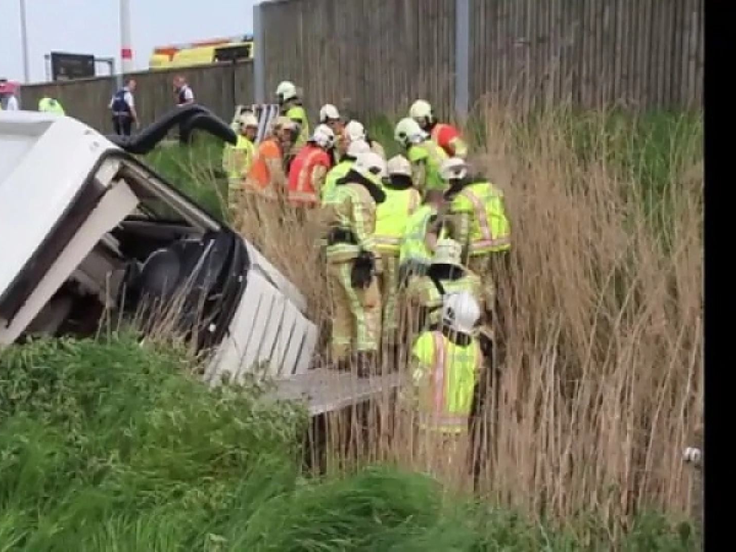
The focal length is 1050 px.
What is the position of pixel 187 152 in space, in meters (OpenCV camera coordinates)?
(-1.66, -1.14, 9.60)

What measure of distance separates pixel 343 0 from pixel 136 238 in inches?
364

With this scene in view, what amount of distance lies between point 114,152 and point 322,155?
12.4 feet

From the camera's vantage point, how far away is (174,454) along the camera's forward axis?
3.08 metres

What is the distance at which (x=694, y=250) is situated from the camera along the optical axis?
4.46m

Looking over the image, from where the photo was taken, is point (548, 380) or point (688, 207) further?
point (688, 207)

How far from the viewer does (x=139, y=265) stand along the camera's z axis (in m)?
4.40

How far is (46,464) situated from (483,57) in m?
9.28

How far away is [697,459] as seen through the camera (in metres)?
2.40

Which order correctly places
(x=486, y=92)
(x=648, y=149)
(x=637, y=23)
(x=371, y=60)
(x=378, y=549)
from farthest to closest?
1. (x=371, y=60)
2. (x=637, y=23)
3. (x=486, y=92)
4. (x=648, y=149)
5. (x=378, y=549)

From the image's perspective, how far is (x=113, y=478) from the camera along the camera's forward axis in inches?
116

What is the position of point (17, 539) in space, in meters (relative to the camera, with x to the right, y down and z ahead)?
(-0.86, 0.65, 2.54)

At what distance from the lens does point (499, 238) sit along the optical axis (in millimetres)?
5301

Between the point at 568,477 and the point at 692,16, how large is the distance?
23.4 ft

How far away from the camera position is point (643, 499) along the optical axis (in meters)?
3.42

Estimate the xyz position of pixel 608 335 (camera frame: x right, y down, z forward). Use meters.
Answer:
(1.01, 0.25, 4.48)

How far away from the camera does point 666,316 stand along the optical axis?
4.14 m

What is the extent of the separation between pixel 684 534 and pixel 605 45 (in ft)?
26.8

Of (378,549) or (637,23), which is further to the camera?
(637,23)

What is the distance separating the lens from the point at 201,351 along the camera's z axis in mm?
3939

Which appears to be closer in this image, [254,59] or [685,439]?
[685,439]

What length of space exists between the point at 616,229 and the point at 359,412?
5.70ft

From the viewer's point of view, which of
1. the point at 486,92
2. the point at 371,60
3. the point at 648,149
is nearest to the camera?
the point at 648,149
